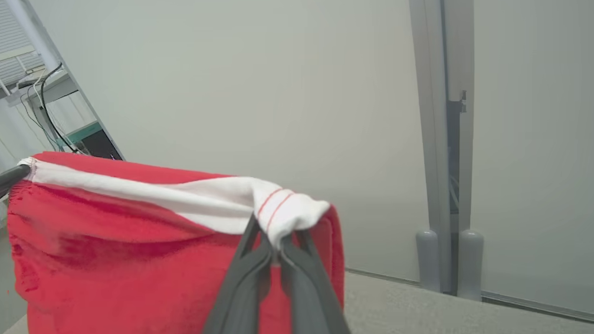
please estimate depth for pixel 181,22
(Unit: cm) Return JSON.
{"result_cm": 57.5}
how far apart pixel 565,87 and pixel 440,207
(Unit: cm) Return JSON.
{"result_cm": 25.5}
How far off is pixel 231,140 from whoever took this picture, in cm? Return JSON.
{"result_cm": 69.8}
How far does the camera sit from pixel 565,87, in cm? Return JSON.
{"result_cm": 37.3}
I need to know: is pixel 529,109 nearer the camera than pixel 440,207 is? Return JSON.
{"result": true}
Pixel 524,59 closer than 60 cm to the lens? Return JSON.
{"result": true}
